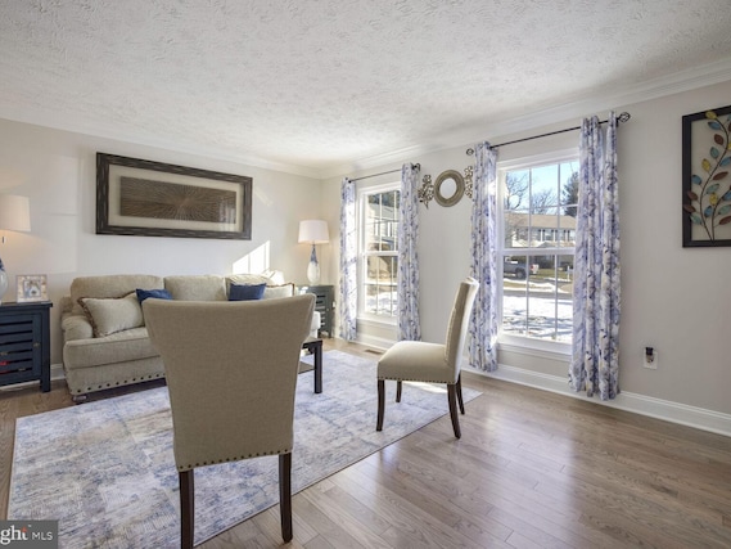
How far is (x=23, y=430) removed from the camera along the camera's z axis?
99.6 inches

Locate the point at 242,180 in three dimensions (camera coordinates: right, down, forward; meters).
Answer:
(-1.61, -1.23, 4.86)

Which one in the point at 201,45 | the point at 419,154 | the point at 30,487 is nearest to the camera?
the point at 30,487

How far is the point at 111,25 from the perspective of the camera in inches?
85.3

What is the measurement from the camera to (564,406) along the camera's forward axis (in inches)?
113

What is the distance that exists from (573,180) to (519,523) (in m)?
2.75

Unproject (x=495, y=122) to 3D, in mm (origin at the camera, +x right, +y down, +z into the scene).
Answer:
(1272, -1482, 3532)

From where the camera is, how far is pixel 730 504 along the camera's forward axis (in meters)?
1.69

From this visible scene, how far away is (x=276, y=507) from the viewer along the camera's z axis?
1736 millimetres

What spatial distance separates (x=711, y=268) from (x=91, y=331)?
484 centimetres

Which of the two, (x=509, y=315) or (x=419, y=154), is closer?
(x=509, y=315)

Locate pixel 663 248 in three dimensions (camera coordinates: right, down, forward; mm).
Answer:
(2222, -191, 2639)

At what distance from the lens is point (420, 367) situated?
2.46 meters

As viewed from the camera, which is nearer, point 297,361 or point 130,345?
point 297,361

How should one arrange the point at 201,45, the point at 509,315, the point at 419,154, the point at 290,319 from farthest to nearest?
the point at 419,154, the point at 509,315, the point at 201,45, the point at 290,319

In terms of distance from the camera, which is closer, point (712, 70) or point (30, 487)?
point (30, 487)

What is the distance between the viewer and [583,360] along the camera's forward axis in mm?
2959

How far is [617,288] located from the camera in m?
2.77

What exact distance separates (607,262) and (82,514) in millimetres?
3516

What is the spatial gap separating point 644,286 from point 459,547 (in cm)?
240

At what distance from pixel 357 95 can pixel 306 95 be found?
426 mm

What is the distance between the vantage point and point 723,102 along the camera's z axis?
94.6 inches

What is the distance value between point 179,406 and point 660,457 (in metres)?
2.64
